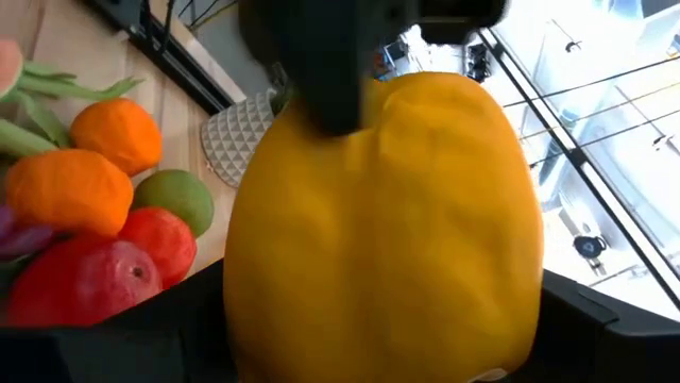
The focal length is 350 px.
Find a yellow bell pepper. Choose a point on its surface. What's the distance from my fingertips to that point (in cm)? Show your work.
Where the fingertips would meet: at (371, 252), depth ≈ 10.9 cm
Yellow bell pepper: at (384, 254), depth ≈ 6.1 cm
Ahead = object depth - fingertip depth = 6.1 - 10.9 = -4.8 cm
Right of the fingertips ≈ -0.2 cm
Down from the fingertips ≈ -0.8 cm
Total distance = √(ahead² + right² + down²) = √((-4.8)² + (-0.2)² + (-0.8)²) = 4.9 cm
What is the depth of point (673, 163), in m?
3.15
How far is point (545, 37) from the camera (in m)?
3.83
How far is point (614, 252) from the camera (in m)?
3.61
